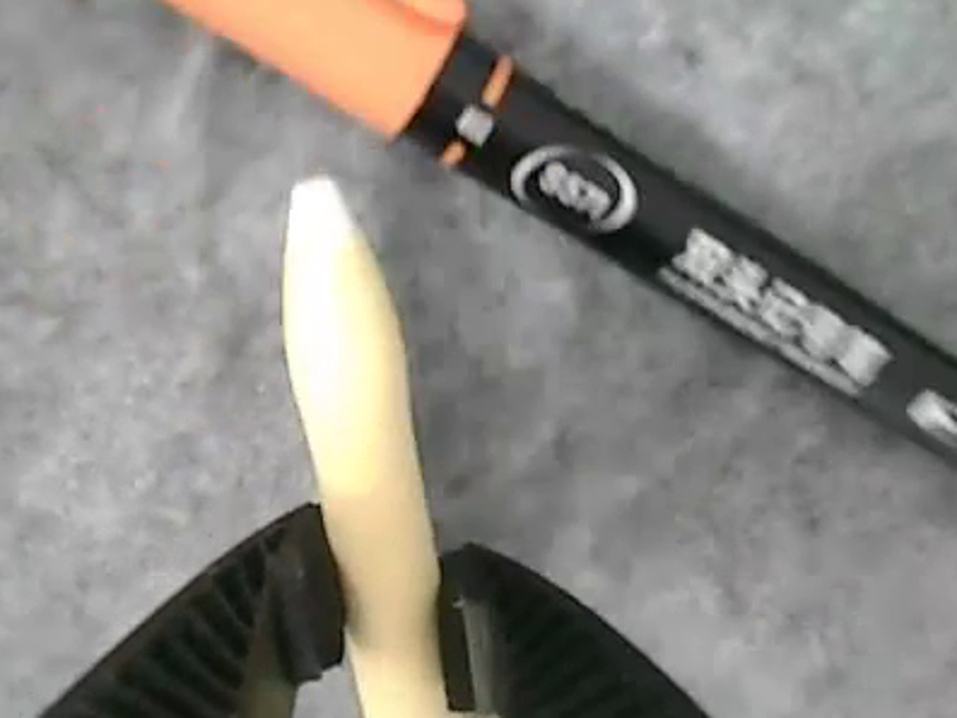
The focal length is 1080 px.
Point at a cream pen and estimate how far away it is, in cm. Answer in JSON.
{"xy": [348, 362], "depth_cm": 10.5}
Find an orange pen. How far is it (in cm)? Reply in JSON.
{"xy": [591, 201], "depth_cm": 9.8}
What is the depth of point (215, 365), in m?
0.12
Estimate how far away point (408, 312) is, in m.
0.12
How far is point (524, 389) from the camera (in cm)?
11.9
